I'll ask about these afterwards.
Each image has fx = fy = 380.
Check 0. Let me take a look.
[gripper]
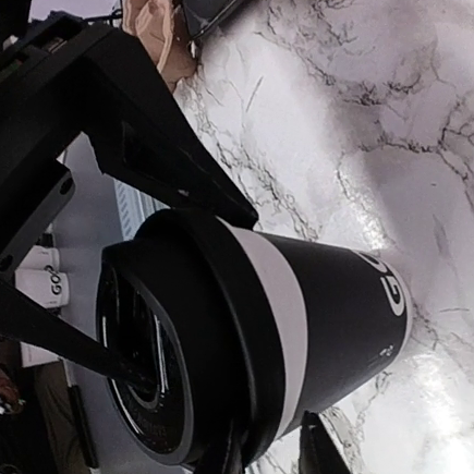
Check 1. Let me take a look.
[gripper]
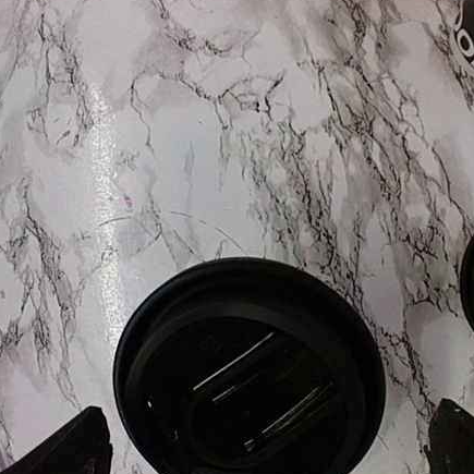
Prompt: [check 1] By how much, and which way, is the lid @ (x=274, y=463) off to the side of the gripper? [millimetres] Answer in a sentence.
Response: Centering the tool tip on the lid @ (x=274, y=463) calls for a sideways translation of 1 mm right.

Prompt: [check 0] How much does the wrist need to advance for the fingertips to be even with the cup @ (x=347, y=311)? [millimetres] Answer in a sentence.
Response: The gripper's remaining advance to be level with the cup @ (x=347, y=311) is 35 mm.

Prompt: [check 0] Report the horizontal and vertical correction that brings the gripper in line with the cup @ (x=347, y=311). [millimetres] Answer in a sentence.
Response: The horizontal and vertical correction to target the cup @ (x=347, y=311) is 25 mm right and 16 mm up.

